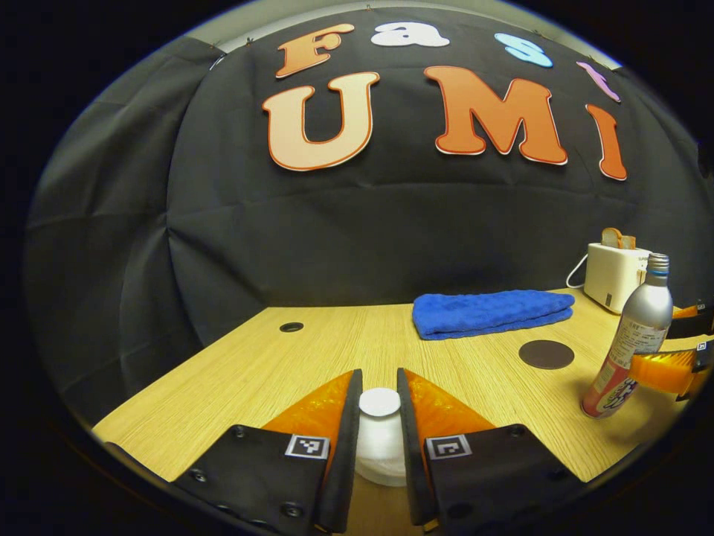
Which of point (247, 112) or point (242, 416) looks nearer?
point (242, 416)

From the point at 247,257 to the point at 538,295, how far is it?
2.423ft

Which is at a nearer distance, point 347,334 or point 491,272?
point 347,334

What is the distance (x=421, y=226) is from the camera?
0.538 m

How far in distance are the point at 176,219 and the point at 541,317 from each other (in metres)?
0.968

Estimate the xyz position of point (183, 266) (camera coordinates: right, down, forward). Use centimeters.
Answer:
(-52.6, -1.0, 58.1)

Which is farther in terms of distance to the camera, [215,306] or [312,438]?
[215,306]

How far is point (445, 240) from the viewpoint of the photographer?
535mm

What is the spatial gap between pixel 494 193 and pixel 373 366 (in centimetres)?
48.8

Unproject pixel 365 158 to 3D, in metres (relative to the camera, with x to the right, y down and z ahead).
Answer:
(0.015, -0.292, 0.505)

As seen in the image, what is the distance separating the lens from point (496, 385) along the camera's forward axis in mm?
231

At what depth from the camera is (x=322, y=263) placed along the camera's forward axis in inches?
23.40

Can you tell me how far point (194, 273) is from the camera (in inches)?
23.39

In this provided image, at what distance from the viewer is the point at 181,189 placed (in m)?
0.527

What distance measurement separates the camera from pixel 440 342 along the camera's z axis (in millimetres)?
377

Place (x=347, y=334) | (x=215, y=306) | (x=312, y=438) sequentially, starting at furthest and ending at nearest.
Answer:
1. (x=215, y=306)
2. (x=347, y=334)
3. (x=312, y=438)

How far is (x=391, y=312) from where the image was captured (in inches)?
21.71

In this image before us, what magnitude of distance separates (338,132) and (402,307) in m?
0.520

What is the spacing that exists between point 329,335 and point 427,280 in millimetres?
289

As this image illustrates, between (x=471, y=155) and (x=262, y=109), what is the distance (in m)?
0.563

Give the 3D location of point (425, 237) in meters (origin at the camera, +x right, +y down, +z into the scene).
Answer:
(0.163, -0.082, 0.545)

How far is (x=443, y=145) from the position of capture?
45.7 centimetres

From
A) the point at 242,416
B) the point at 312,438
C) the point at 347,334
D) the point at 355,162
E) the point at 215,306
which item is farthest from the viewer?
the point at 215,306
